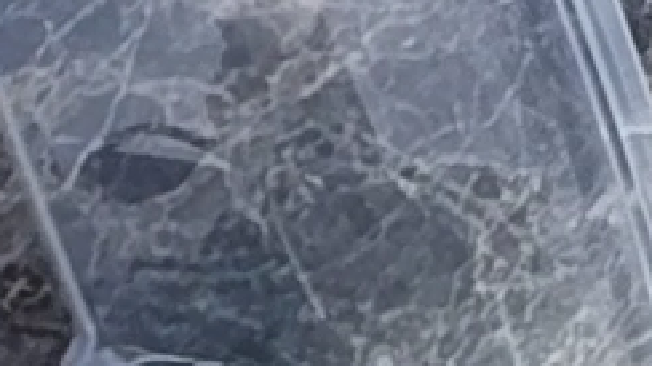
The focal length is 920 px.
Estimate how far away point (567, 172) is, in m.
0.116
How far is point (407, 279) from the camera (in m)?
0.119
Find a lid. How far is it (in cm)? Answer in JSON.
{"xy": [265, 20], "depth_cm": 11.7}
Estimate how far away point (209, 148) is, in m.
0.119
